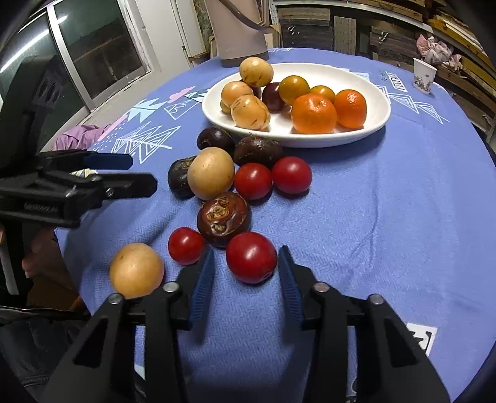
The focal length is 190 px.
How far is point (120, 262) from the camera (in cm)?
10.9
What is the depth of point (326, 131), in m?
0.162
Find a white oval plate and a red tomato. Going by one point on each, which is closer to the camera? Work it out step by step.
White oval plate: at (377, 93), depth ~ 18.6 cm
Red tomato: at (251, 257), depth ~ 10.5 cm
Compare the depths: 10.5 < 18.6
Closer to the camera: red tomato
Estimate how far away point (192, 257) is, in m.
0.126
